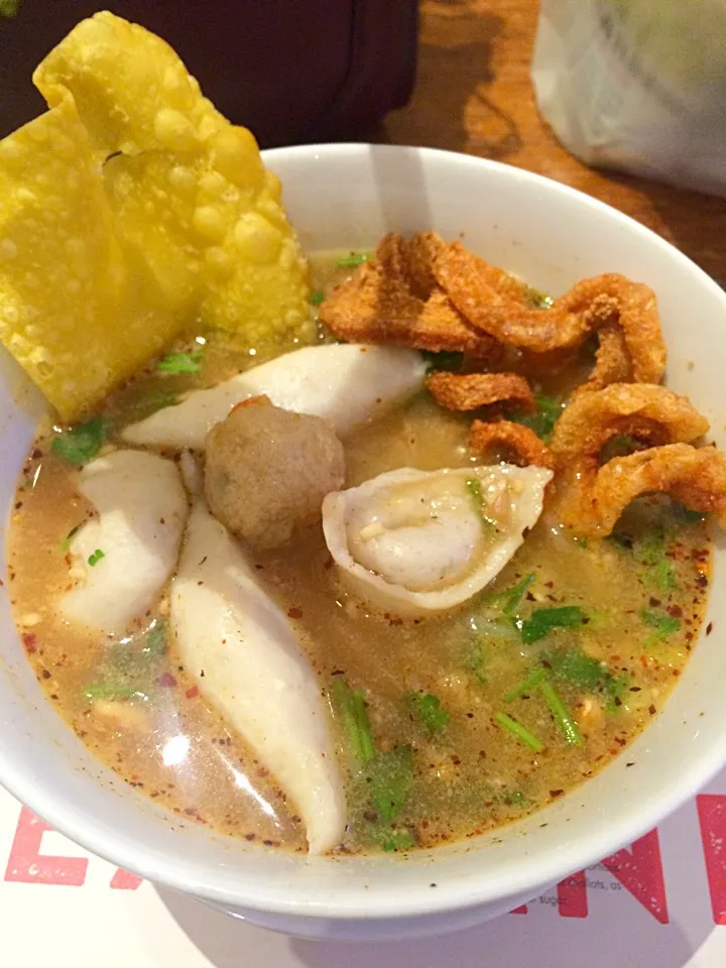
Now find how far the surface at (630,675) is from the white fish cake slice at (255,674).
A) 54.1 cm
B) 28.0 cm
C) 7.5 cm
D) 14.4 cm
C)
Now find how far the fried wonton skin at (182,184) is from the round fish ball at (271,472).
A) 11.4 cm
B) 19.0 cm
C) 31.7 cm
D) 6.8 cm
D)
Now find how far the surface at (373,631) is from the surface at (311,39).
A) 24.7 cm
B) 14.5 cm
B)
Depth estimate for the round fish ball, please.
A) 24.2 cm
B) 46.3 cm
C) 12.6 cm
A)
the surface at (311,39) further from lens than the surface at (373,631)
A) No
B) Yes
B)
